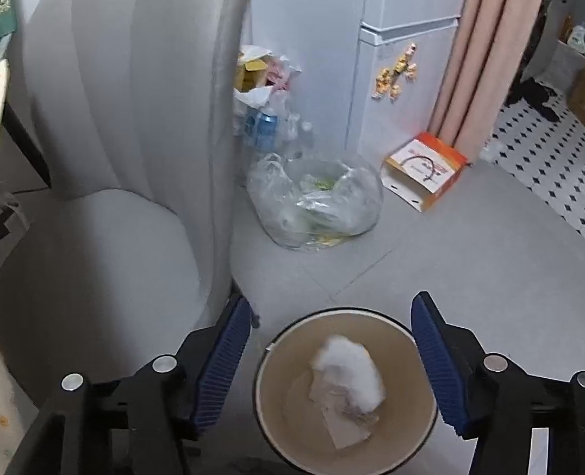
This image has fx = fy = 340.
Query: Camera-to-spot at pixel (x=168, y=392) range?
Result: 7.2 cm.
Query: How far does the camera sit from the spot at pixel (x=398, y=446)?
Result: 40.0 cm.
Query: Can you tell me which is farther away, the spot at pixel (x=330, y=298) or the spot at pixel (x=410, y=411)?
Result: The spot at pixel (x=330, y=298).
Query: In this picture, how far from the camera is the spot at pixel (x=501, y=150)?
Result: 127.8 cm.
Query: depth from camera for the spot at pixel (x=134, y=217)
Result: 51.9 cm.
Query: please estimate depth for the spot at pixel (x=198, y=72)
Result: 24.8 cm.
